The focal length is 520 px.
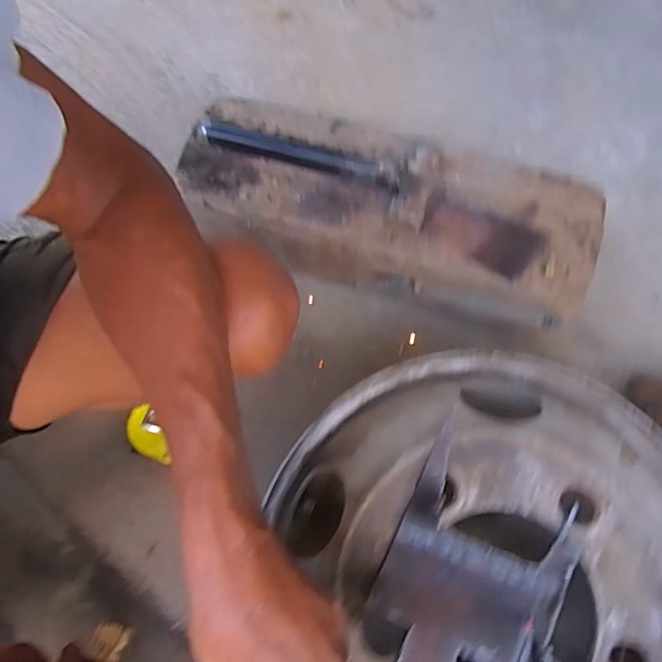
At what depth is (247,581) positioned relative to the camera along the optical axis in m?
0.27

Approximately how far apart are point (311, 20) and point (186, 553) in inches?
33.48

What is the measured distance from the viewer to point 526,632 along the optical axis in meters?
0.41

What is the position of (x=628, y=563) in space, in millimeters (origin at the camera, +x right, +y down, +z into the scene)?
(248, 194, 436)

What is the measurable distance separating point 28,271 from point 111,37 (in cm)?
57.3

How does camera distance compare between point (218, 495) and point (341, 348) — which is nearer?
point (218, 495)

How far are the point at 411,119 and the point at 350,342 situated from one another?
0.40m

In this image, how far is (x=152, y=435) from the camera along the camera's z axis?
625 mm

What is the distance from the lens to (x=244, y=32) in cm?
85.0

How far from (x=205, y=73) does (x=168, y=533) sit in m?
0.66

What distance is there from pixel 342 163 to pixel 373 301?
7.95 inches

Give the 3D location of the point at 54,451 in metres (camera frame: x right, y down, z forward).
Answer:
(-0.342, 0.149, 0.645)

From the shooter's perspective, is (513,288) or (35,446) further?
(35,446)

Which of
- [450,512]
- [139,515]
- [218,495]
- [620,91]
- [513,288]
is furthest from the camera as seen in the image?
[620,91]

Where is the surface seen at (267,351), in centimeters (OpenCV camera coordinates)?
(-4.8, 1.5, 39.5)

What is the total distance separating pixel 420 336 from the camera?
70.9 cm

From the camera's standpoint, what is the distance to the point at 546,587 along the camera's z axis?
425mm

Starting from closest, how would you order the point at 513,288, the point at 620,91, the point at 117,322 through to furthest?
1. the point at 117,322
2. the point at 513,288
3. the point at 620,91

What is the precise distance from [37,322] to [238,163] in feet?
0.98

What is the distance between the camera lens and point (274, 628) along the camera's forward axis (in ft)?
0.89

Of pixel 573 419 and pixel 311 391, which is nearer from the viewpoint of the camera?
pixel 573 419

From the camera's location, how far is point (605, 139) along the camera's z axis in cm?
79.3

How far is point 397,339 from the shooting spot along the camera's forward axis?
0.71 m
